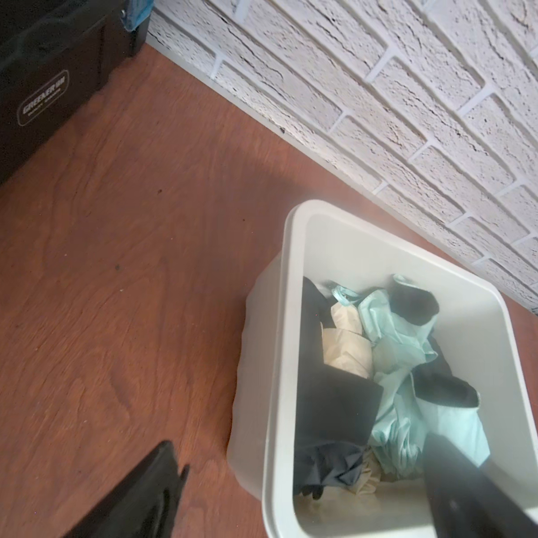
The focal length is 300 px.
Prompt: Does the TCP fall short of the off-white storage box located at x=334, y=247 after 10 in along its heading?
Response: nope

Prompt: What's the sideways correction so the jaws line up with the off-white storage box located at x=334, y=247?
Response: Roughly 2.6 cm to the right for the off-white storage box located at x=334, y=247.

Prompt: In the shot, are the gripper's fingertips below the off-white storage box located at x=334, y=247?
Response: Yep.

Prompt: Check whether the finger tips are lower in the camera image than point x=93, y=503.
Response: Nope.

